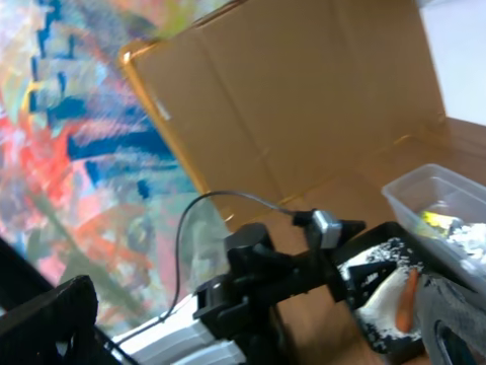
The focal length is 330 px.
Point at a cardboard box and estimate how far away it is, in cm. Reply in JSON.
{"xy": [290, 85], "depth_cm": 97.0}
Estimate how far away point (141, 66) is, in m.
0.895
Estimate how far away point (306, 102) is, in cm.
99.4
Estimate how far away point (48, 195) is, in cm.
98.5
